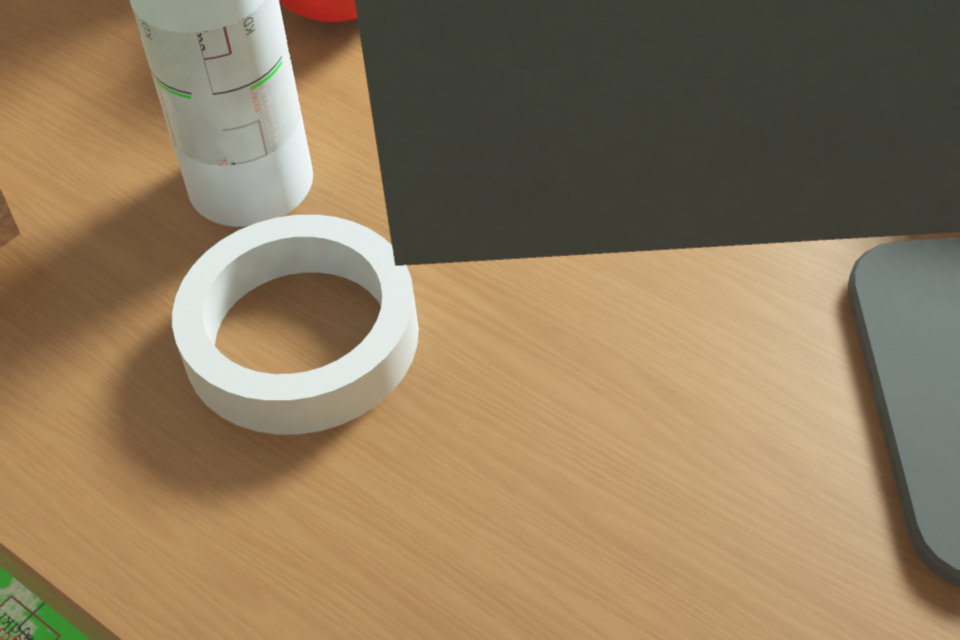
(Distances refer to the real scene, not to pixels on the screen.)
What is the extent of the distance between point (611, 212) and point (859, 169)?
3.23 inches

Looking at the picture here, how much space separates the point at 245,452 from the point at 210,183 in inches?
5.27

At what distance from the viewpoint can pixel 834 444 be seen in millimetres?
579

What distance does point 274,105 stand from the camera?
2.067 ft

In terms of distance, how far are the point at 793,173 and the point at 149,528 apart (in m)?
0.285

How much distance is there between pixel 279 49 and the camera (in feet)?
2.030

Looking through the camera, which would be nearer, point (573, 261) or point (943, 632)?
point (943, 632)

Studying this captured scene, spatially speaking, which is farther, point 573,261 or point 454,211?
point 573,261

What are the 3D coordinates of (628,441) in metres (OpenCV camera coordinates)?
(0.060, 0.049, 0.585)

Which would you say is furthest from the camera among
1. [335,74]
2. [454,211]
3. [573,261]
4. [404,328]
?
[335,74]

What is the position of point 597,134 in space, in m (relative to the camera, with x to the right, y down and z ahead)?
(0.037, -0.059, 0.458)

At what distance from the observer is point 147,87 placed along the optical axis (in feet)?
2.425

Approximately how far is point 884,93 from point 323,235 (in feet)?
0.888

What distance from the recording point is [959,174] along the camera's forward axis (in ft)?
1.564

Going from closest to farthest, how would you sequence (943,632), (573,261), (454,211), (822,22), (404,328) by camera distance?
(822,22), (454,211), (943,632), (404,328), (573,261)

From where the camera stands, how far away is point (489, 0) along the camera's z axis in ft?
1.364

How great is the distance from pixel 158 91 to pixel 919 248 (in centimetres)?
33.8

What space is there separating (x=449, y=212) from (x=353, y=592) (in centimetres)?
15.8

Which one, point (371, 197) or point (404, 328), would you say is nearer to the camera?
point (404, 328)

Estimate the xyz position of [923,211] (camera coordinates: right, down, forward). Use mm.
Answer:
(150, -37, 490)

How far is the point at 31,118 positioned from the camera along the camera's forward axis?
2.391 feet

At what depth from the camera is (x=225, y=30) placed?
23.10 inches

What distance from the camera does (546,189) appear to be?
0.476m
